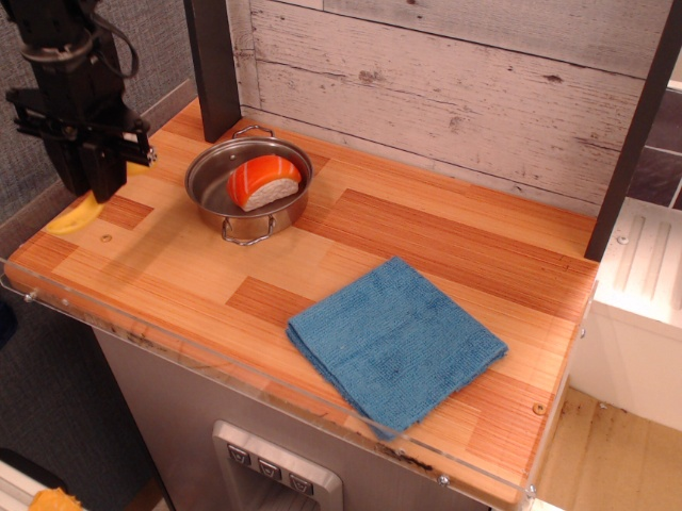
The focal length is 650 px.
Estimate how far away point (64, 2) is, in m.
0.35
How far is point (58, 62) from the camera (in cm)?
36.7
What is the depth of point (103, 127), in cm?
39.9
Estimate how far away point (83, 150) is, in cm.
41.2
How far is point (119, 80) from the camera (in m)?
0.42
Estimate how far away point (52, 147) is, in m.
0.42
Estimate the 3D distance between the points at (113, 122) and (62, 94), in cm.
3.3
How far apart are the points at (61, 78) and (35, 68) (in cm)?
1.7
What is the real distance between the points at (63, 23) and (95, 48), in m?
0.03
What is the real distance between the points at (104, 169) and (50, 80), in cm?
6.3
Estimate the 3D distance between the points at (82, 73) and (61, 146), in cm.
5.8
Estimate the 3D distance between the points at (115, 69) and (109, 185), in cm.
7.5
